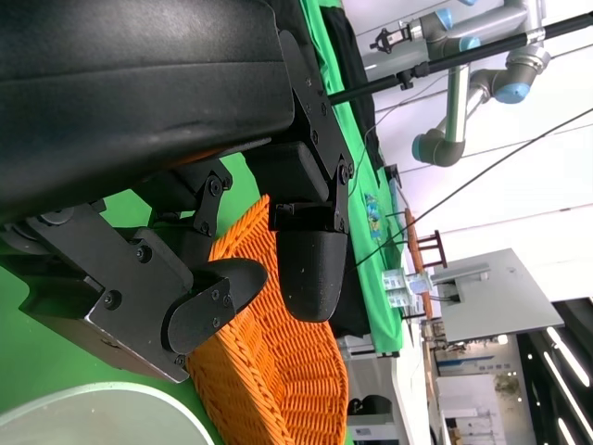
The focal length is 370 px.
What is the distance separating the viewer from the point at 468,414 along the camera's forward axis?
4538mm

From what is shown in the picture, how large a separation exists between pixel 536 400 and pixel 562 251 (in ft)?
11.794

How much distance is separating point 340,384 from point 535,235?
6.368 feet

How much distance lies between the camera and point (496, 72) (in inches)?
58.07

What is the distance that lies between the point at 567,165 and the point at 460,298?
1006 mm

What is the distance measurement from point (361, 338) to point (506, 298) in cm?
64.5

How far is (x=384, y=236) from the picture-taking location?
112.2cm

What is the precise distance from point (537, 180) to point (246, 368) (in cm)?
204.2

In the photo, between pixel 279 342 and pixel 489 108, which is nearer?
pixel 279 342

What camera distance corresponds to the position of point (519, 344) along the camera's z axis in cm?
442.6

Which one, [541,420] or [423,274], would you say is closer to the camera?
[423,274]

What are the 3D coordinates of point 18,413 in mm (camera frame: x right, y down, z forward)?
(-96, 64, 121)

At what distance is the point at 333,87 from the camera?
2.764ft

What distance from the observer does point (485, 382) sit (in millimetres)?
4464

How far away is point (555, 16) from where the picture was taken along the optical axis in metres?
1.477

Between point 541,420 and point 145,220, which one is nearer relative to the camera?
point 145,220

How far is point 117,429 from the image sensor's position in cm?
19.4

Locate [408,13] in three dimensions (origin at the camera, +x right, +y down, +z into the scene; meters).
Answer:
(0.456, -0.907, 1.549)

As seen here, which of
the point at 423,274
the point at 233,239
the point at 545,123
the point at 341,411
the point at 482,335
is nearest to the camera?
the point at 233,239

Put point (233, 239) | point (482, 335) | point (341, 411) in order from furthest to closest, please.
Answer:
point (482, 335)
point (341, 411)
point (233, 239)

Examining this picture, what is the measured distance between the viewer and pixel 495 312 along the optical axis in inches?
49.04

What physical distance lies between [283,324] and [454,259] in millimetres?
1900

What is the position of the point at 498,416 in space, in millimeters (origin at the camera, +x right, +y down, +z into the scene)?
(2449, 2412, 4459)
